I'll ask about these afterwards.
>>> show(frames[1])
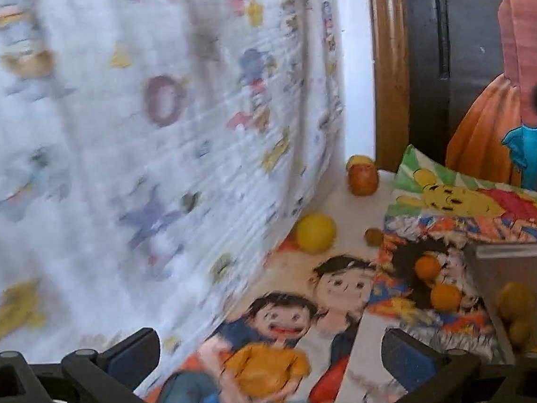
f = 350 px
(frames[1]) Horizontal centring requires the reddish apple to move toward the left.
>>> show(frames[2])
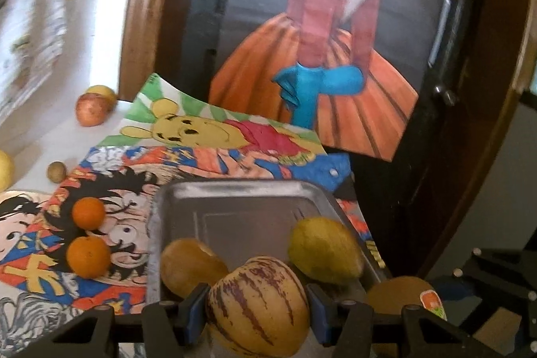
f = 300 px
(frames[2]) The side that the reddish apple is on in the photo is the left.
